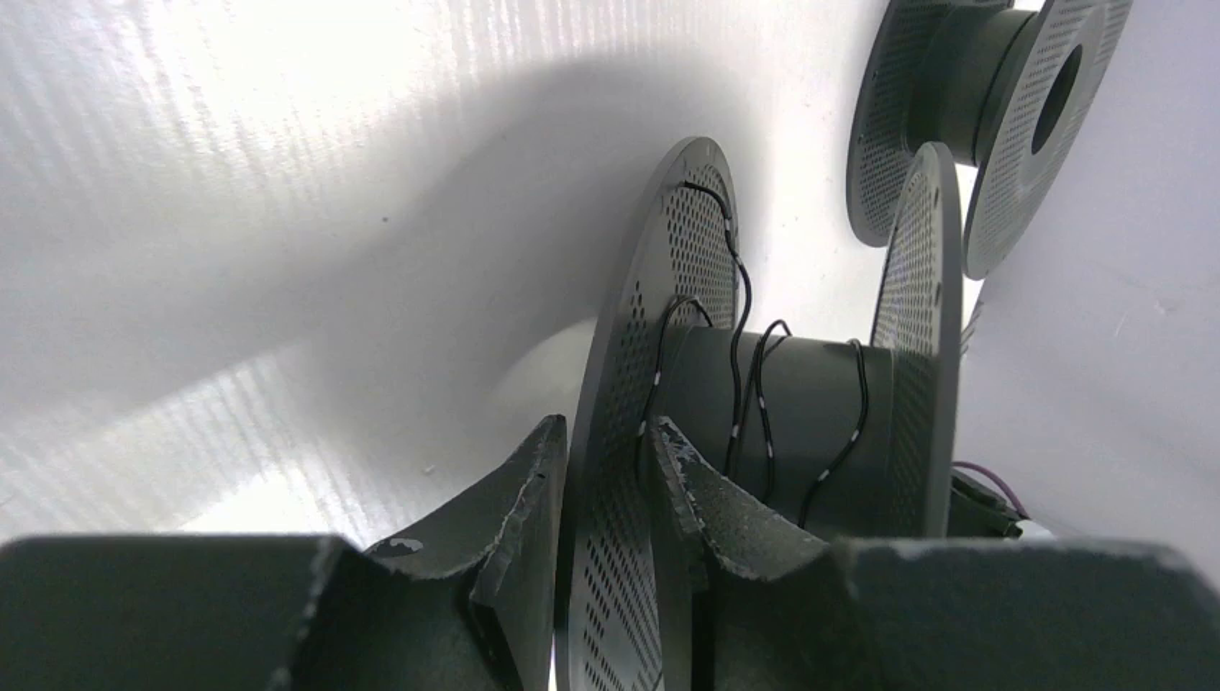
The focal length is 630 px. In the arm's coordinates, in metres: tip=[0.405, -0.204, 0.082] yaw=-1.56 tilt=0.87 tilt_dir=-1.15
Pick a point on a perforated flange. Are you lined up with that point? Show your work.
Perforated flange: pixel (675, 262)
Going straight down, the gripper lands at: (603, 444)
Offset right in the picture ≈ 0.051 m
Offset up in the picture ≈ 0.023 m
Picture right, in the arm's axes = (cos(yaw), sin(yaw)) = (cos(-1.56), sin(-1.56)) = (0.011, -1.000)
Picture up, in the arm's axes = (-sin(yaw), cos(yaw)) = (1.000, 0.011)
Move = offset right · picture right + offset up · picture up = 0.051 · (0.011, -1.000) + 0.023 · (1.000, 0.011) = (0.024, -0.051) m
New position = tip + move = (0.405, -0.204) + (0.024, -0.051) = (0.429, -0.255) m
Length of the move = √(0.024² + (-0.051)²) = 0.056 m
Lined up (within 0.02 m)? 0.056 ≥ 0.02, so no
